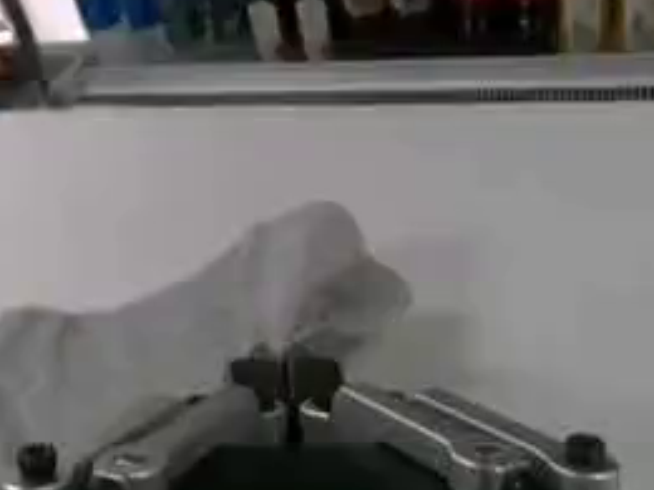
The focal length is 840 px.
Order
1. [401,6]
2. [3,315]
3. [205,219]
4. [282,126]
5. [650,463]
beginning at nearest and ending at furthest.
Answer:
[650,463] < [3,315] < [205,219] < [282,126] < [401,6]

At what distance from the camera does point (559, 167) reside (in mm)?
306

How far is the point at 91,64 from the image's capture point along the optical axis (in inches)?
53.39

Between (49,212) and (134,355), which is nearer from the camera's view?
(134,355)

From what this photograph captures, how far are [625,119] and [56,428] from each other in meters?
0.23

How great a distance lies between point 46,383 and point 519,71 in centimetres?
92.5

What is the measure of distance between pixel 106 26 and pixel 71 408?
3.757 feet

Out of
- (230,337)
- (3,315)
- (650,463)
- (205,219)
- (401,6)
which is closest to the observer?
(650,463)

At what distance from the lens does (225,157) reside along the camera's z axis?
35.1 cm

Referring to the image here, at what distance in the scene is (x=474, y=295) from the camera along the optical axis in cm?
26.6

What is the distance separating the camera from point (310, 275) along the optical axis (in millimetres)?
252

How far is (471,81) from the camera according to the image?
109.1 cm

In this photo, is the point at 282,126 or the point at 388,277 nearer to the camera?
the point at 388,277

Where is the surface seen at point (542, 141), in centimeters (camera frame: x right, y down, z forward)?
(8.0, -3.9, 31.9)

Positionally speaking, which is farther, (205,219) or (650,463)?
(205,219)

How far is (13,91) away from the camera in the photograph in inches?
83.23

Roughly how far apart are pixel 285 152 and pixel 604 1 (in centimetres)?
83.5

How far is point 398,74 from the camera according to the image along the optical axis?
1.12 metres

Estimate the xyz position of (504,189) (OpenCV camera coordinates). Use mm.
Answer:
(62, -20, 302)

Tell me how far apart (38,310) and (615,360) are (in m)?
0.19

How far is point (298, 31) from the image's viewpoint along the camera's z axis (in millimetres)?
1209

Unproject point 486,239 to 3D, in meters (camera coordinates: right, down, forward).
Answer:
(0.053, -0.002, 0.284)

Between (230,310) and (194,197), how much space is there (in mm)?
79
